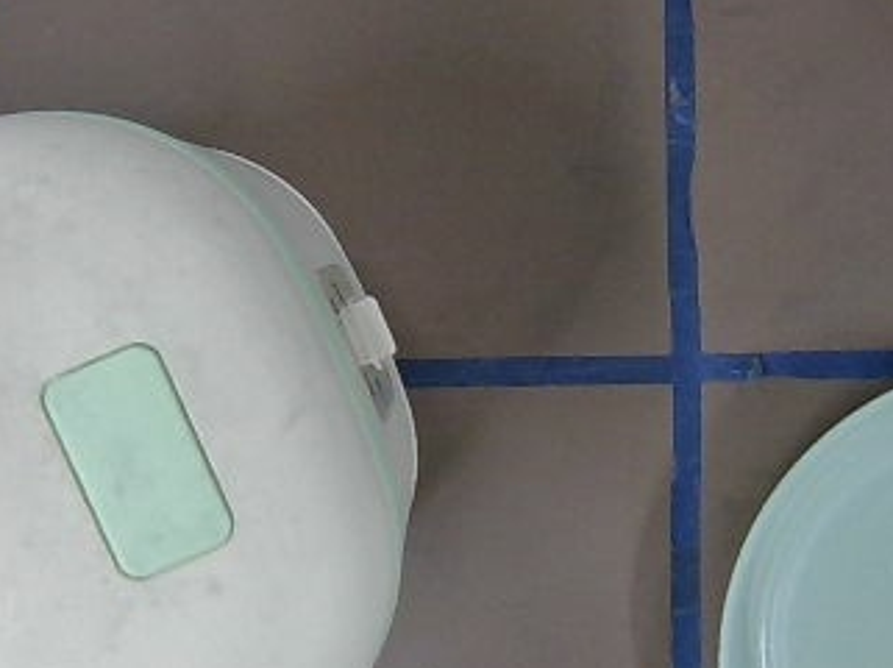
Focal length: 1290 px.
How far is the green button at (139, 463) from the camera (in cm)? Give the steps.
Physical size ≈ 4.4 cm
Opposite edges: (93, 363), (184, 560)
Size in the image = √((184 − 93)² + (560 − 363)²) = 217 px
Depth = focal length × physical size ÷ size in the image = 1290 × 4.4 ÷ 217 = 26.2 cm
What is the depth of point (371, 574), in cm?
27.9
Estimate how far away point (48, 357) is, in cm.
26.1
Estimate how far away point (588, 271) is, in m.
0.443
